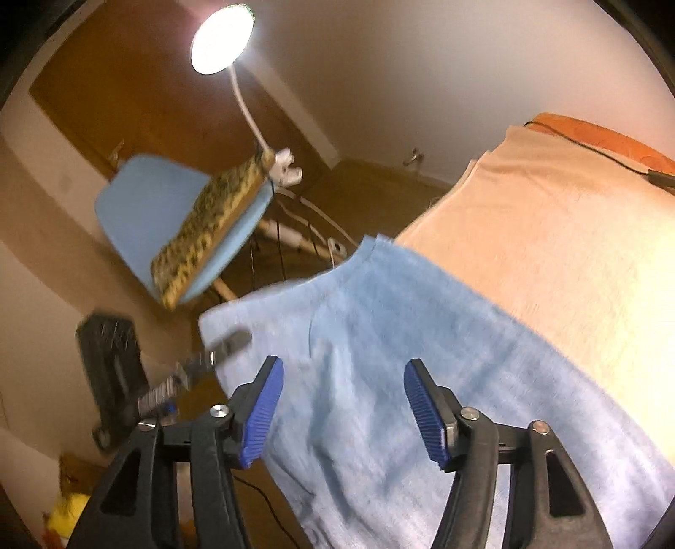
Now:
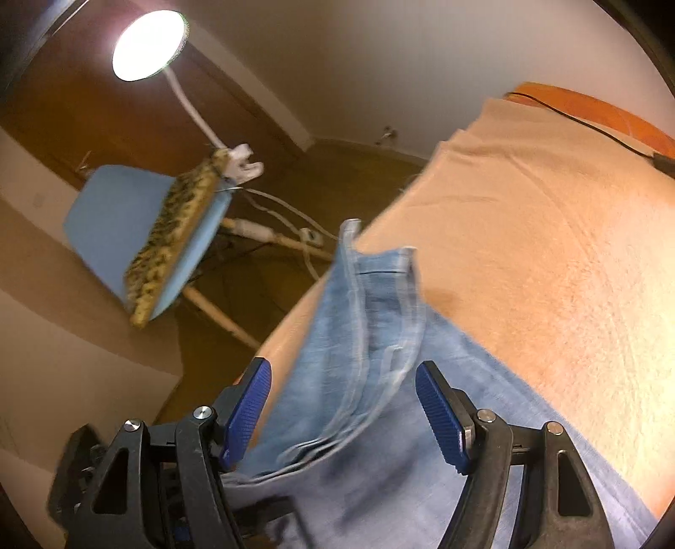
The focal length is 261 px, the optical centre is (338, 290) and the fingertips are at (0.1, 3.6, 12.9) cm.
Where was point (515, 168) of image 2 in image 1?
[531, 184]
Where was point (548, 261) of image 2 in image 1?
[556, 257]
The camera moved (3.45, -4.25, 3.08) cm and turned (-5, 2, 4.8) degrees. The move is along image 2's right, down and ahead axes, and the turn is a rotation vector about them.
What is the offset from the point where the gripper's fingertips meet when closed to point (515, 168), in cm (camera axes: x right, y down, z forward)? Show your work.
Match in image 1: (531, 184)
Lens distortion: too large to triangulate
Estimated depth ≈ 18.4 cm
Right of the camera ≈ 16.7 cm
Down from the camera ≈ -11.5 cm
From the fingertips = (right, down, depth) − fingertips = (16.7, -11.5, 18.4) − (0.1, 3.6, 12.9) = (16.6, -15.1, 5.5) cm
Would the fingertips close on that exact spot? no
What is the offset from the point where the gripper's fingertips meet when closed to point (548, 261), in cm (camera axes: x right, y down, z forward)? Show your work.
Match in image 1: (556, 257)
Lens distortion: too large to triangulate
Estimated depth ≈ 14.3 cm
Right of the camera ≈ 15.3 cm
Down from the camera ≈ -2.1 cm
From the fingertips = (right, down, depth) − fingertips = (15.3, -2.1, 14.3) − (0.1, 3.6, 12.9) = (15.2, -5.7, 1.4) cm
Would the fingertips close on that exact spot? no
